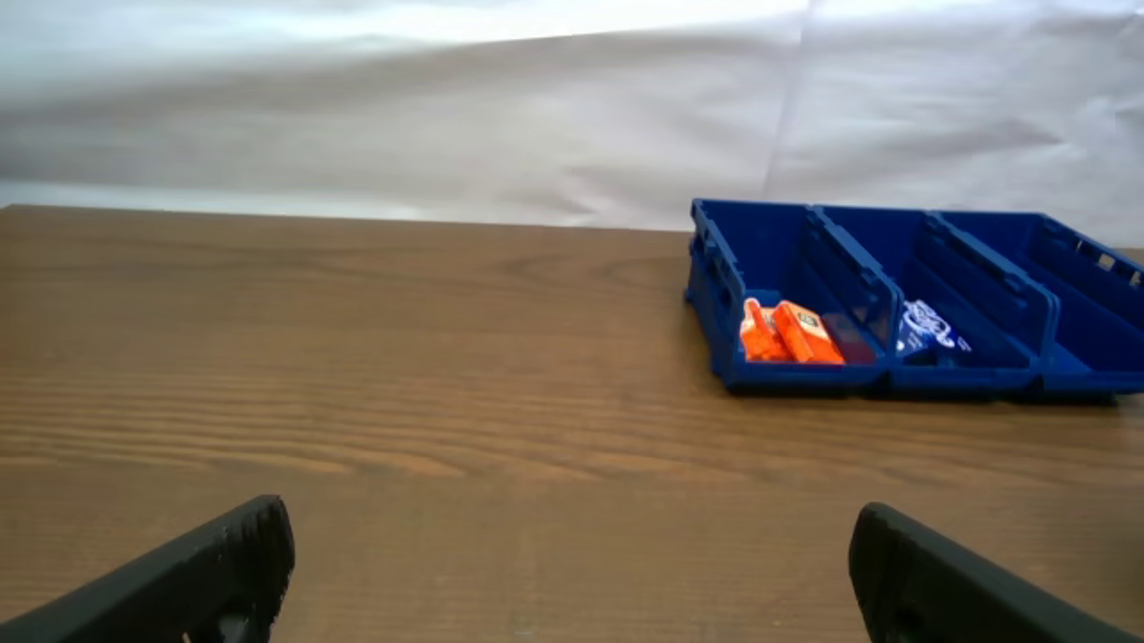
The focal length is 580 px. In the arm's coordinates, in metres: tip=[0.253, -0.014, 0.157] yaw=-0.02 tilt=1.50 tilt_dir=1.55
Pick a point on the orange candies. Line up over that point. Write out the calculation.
Orange candies: at (796, 333)
Where the gripper would land: below the picture
Offset right in the picture ≈ 0.148 m
Offset up in the picture ≈ 0.272 m
Picture right, in the arm's axes = (cos(yaw), sin(yaw)) = (cos(-0.02), sin(-0.02)) = (1.000, -0.020)
Picture up, in the arm's axes = (-sin(yaw), cos(yaw)) = (0.020, 1.000)
Move = offset right × picture right + offset up × picture up = 0.148 × (1.000, -0.020) + 0.272 × (0.020, 1.000) = (0.153, 0.269) m
Target = tip + move = (0.253, -0.014) + (0.153, 0.269) = (0.406, 0.255) m
Length of the move = √(0.153² + 0.269²) = 0.309 m
Already lined up (within 0.02 m)? 0.309 ≥ 0.02, so no
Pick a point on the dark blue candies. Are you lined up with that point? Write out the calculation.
Dark blue candies: at (925, 329)
Where the gripper would land: below the picture
Offset right in the picture ≈ 0.239 m
Offset up in the picture ≈ 0.286 m
Picture right, in the arm's axes = (cos(yaw), sin(yaw)) = (cos(-0.02), sin(-0.02)) = (1.000, -0.020)
Picture up, in the arm's axes = (-sin(yaw), cos(yaw)) = (0.020, 1.000)
Move = offset right × picture right + offset up × picture up = 0.239 × (1.000, -0.020) + 0.286 × (0.020, 1.000) = (0.245, 0.281) m
Target = tip + move = (0.253, -0.014) + (0.245, 0.281) = (0.498, 0.267) m
Length of the move = √(0.245² + 0.281²) = 0.373 m
Lined up (within 0.02 m)? 0.373 ≥ 0.02, so no
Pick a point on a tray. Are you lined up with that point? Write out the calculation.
Tray: at (717, 306)
Where the gripper would land: below the picture
Offset right in the picture ≈ 0.095 m
Offset up in the picture ≈ 0.284 m
Picture right, in the arm's axes = (cos(yaw), sin(yaw)) = (cos(-0.02), sin(-0.02)) = (1.000, -0.020)
Picture up, in the arm's axes = (-sin(yaw), cos(yaw)) = (0.020, 1.000)
Move = offset right × picture right + offset up × picture up = 0.095 × (1.000, -0.020) + 0.284 × (0.020, 1.000) = (0.101, 0.282) m
Target = tip + move = (0.253, -0.014) + (0.101, 0.282) = (0.354, 0.268) m
Length of the move = √(0.101² + 0.282²) = 0.300 m
Lined up (within 0.02 m)? 0.300 ≥ 0.02, so no
